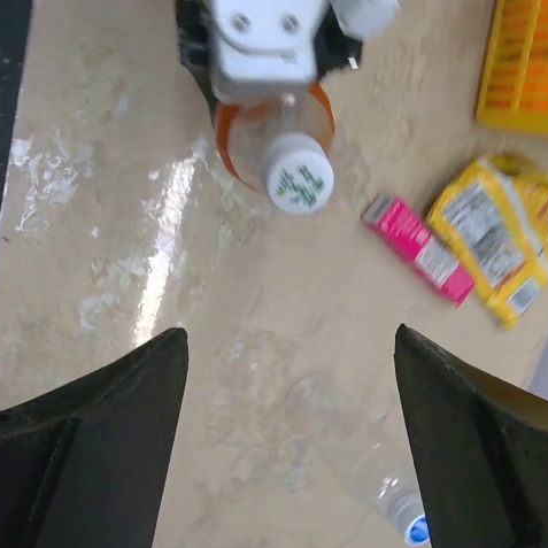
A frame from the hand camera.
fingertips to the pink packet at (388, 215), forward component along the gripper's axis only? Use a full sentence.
The gripper's remaining advance to be level with the pink packet at (388, 215) is 261 mm.
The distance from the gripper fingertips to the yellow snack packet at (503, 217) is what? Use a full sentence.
The distance from the fingertips to the yellow snack packet at (503, 217) is 441 mm.
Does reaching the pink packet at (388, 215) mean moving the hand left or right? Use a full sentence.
The pink packet at (388, 215) lies to the gripper's right.
